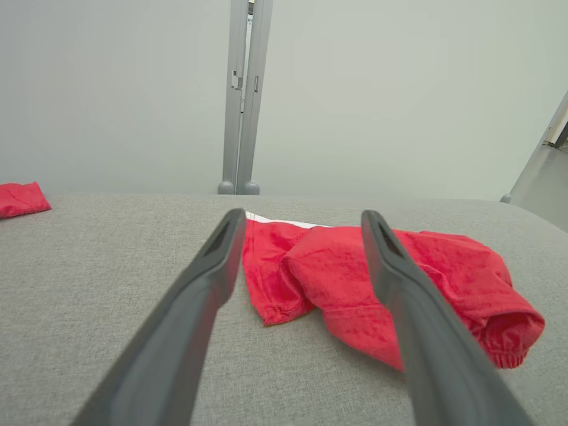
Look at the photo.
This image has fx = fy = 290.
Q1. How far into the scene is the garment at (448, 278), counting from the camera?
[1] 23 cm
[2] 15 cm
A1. [1] 23 cm

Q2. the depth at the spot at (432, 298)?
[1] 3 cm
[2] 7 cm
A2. [2] 7 cm

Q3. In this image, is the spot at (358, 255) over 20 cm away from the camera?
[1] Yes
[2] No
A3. [1] Yes

